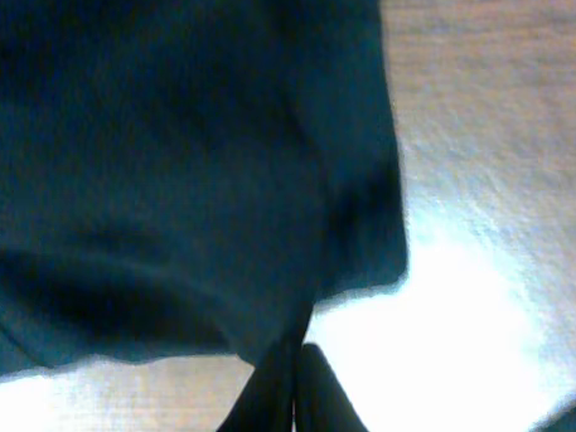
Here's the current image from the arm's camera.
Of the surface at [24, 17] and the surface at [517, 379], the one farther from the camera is the surface at [517, 379].
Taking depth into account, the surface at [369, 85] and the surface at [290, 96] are 0.021 m apart.
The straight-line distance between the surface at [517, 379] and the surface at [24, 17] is 0.178 m.
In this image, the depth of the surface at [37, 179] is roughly 0.116 m.
